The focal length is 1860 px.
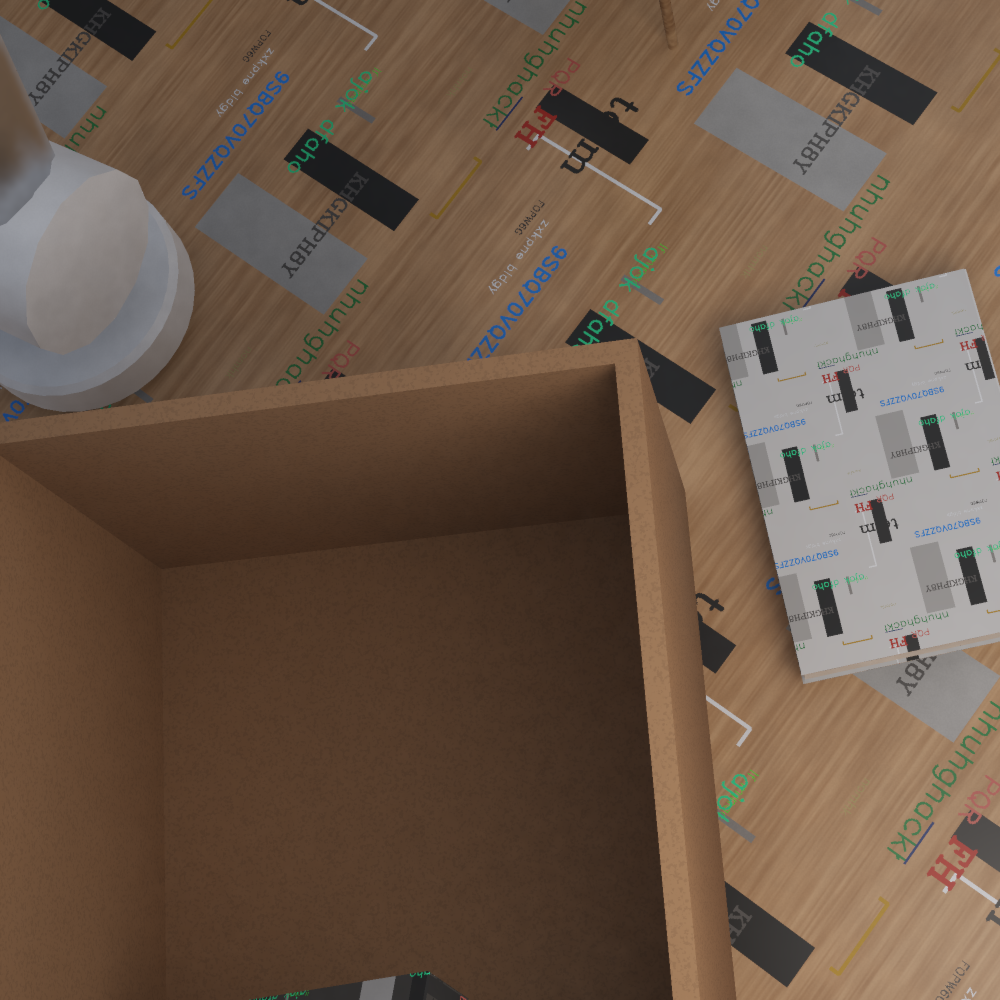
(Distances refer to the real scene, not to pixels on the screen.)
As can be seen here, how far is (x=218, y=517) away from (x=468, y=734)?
17.1 cm

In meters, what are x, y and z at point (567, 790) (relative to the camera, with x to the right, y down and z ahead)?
(0.034, 0.148, 0.949)

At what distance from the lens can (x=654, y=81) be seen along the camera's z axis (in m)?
1.059

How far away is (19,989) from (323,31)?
1.934ft

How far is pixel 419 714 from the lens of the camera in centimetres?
97.5

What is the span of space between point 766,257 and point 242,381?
30.0 centimetres

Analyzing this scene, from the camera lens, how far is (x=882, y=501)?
0.941m

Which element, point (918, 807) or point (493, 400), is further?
point (918, 807)

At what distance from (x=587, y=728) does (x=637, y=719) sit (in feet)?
0.086

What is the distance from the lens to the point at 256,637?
3.294 ft

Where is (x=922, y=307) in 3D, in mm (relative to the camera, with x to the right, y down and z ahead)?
(219, -100, 966)

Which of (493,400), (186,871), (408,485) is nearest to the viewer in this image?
(493,400)

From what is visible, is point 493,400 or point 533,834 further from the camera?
point 533,834

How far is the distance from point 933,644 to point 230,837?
1.226 feet

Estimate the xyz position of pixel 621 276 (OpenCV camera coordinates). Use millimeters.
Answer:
(67, -123, 1028)

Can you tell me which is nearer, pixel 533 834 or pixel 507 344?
pixel 533 834

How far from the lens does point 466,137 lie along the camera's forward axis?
3.513 feet

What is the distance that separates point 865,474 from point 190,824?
0.395 m

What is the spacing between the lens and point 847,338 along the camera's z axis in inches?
38.14

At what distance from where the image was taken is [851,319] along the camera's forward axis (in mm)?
971

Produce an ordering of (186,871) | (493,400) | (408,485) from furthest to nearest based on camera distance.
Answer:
(186,871) > (408,485) > (493,400)

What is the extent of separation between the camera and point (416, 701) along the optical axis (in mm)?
977

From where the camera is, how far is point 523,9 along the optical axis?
108.8 cm
